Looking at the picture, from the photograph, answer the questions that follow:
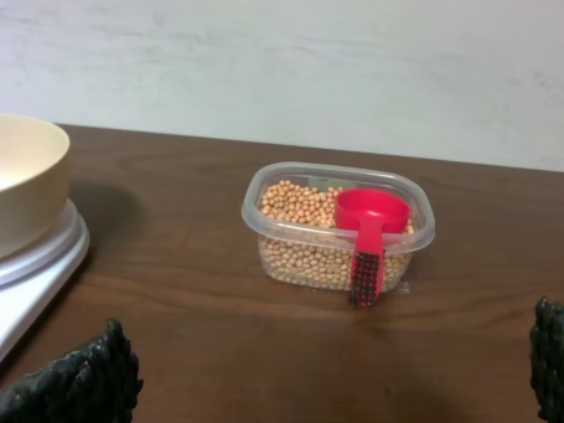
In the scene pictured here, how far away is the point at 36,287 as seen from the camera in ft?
1.018

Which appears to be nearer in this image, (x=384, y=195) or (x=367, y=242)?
(x=367, y=242)

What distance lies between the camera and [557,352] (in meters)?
0.075

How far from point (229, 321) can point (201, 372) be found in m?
0.048

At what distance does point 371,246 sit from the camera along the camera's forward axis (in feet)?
0.908

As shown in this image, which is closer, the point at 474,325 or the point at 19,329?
the point at 19,329

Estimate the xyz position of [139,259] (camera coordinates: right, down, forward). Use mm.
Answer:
(-127, 43, 375)

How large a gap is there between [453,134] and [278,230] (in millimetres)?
396

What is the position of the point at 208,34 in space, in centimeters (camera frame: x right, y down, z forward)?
(-9.4, -23.3, 53.7)

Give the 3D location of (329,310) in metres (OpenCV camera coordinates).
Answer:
(0.040, 0.082, 0.331)

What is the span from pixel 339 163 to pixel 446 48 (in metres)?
0.210

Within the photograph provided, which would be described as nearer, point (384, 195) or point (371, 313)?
point (371, 313)

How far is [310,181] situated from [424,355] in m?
0.188

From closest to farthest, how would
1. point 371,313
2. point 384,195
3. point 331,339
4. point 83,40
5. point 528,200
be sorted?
1. point 331,339
2. point 371,313
3. point 384,195
4. point 528,200
5. point 83,40

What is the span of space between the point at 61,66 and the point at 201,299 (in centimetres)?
43.6

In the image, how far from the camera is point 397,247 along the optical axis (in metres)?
0.294

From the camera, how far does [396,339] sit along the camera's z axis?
0.307m

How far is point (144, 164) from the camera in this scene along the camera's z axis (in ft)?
1.751

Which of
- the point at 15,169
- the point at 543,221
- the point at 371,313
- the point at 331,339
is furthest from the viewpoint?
the point at 543,221

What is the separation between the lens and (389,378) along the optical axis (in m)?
0.277

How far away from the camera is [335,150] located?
60.6 cm

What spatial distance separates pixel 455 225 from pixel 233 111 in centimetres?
34.4

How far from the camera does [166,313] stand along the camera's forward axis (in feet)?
1.059
